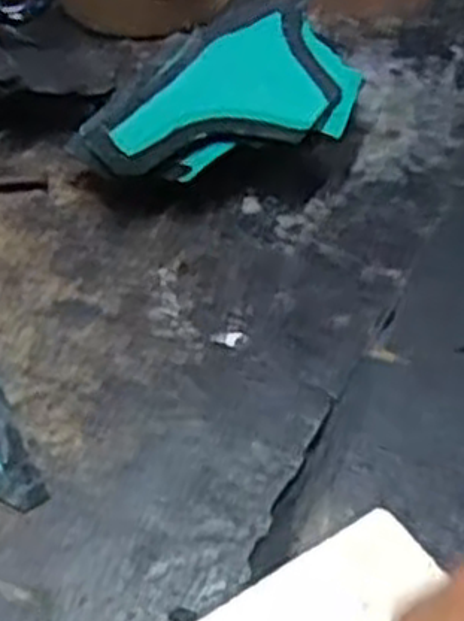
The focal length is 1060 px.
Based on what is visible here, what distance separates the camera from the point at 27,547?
38.3 cm

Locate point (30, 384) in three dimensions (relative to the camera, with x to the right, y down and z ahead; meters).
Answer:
(-0.081, 0.030, 0.430)

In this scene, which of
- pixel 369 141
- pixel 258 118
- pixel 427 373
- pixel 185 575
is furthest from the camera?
pixel 369 141

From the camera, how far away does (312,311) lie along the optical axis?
17.85 inches

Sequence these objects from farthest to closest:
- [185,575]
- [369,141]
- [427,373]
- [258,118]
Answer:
[369,141]
[258,118]
[427,373]
[185,575]

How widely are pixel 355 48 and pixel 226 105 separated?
0.438ft

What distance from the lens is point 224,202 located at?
50.1 cm

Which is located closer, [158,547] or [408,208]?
[158,547]

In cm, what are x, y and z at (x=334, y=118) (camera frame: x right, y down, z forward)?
(4.8, -8.9, 49.1)

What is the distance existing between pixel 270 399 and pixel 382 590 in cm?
9.9

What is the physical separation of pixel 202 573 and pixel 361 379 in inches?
4.03

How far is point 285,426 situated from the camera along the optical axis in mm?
415

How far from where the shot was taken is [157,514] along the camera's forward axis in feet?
1.280

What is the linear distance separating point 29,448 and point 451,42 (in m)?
0.341

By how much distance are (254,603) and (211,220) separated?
0.199 m

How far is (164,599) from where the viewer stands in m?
0.369

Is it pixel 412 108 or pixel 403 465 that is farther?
pixel 412 108

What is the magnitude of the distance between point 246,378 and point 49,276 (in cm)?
10.3

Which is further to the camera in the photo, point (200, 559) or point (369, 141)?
point (369, 141)

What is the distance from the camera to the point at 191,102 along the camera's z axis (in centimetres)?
48.4

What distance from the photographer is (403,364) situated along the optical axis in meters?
0.436

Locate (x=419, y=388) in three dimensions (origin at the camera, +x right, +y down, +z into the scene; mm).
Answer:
(73, 30, 429)

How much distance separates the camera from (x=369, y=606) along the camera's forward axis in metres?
0.343
